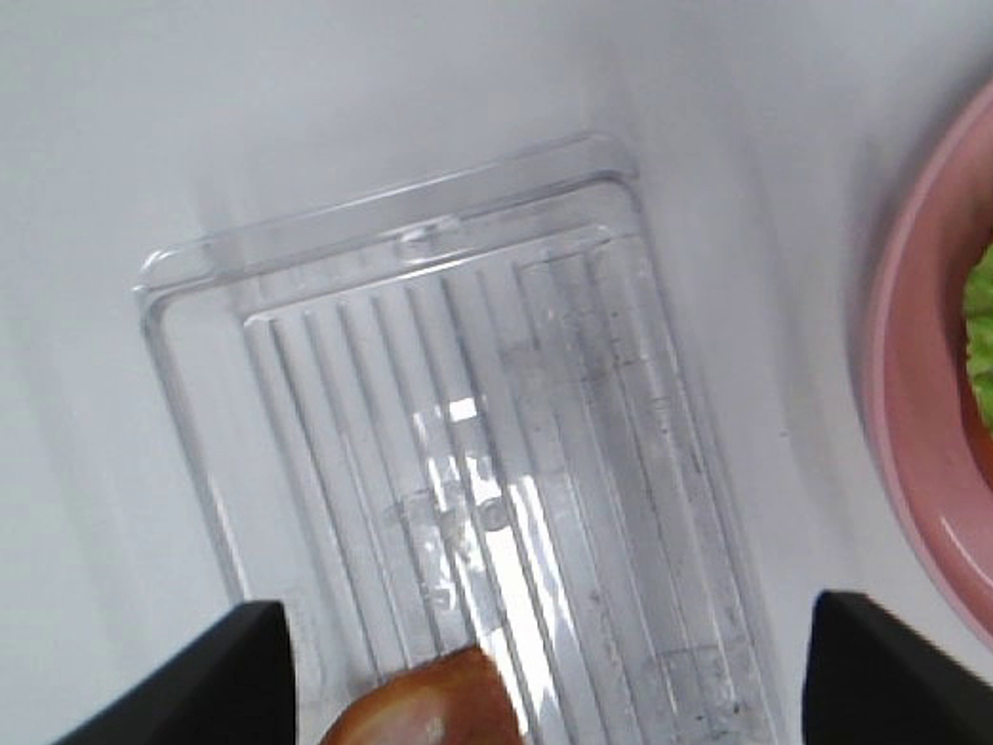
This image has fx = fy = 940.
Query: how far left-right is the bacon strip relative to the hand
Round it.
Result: Left by 4 centimeters
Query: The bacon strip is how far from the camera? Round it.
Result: 30 centimeters
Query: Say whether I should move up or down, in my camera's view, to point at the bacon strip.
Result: Down
